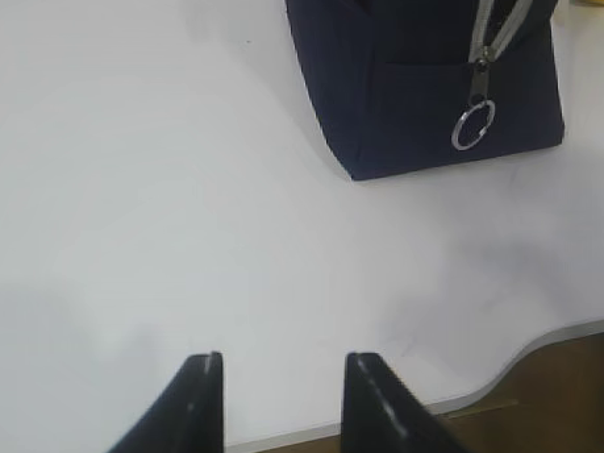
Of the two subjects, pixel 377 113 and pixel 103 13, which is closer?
pixel 377 113

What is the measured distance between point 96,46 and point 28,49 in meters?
0.059

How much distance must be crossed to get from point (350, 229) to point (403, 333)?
0.077 meters

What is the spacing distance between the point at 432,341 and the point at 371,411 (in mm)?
268

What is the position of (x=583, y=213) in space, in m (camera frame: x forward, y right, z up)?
(0.401, 0.169, 0.007)

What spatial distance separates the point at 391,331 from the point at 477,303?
0.167 feet

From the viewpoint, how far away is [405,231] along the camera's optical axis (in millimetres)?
400

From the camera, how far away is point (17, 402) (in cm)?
34.3

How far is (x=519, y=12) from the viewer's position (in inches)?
13.05

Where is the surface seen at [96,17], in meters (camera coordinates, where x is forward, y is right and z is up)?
(0.562, -0.180, 0.182)

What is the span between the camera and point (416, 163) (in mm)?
414

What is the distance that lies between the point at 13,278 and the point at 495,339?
285mm

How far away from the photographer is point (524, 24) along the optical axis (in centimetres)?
34.2

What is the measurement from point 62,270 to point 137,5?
0.926 feet

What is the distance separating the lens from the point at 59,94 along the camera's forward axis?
500mm

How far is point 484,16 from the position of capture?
0.331 m

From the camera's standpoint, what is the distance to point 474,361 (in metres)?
0.345

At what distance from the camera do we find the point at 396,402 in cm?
9.7

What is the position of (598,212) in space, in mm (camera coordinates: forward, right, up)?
(401, 177, 8)

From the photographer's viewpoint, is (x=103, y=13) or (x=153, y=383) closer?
(x=153, y=383)
